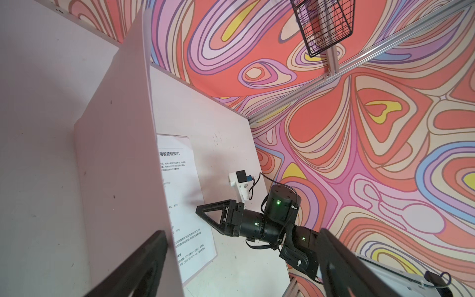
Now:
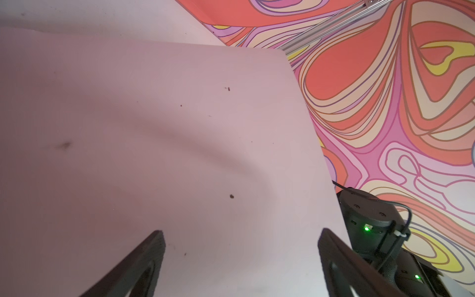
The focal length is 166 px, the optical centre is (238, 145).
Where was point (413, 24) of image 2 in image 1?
[357, 89]
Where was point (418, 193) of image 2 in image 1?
[383, 216]
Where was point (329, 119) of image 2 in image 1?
[309, 157]
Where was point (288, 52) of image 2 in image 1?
[275, 109]
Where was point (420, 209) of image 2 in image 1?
[386, 230]
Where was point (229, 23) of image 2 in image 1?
[229, 95]
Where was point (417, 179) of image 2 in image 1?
[380, 204]
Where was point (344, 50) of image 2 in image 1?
[314, 107]
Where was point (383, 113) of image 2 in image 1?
[347, 151]
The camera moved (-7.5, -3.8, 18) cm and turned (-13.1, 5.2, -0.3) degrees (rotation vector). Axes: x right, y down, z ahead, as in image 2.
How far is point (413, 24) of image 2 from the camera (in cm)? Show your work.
Same point in image 1: (357, 89)
Lens distortion: small, but non-square pixels can throw off triangulation
Depth by eye: about 48.7 cm
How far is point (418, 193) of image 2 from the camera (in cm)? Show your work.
Same point in image 1: (383, 216)
Lens distortion: small
Without the rotation = (383, 216) rotated by (13.1, -5.2, 0.3) degrees = (350, 172)
Parallax in x = 350 - 418 = -68 px
Pixels from centre = 350 - 238 = 112 px
Depth = (focal length * move right - pixels from centre * move ahead) / parallax = (166 * (-7.5) - 112 * 18) / (-68) = (-1245 - 2016) / (-68) = -3261 / (-68) = 48.0 cm
